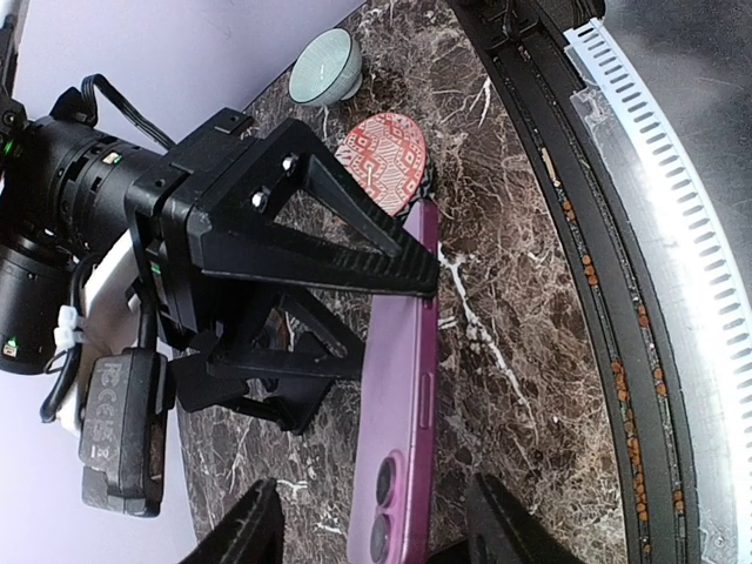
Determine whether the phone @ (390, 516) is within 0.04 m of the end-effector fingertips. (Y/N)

Y

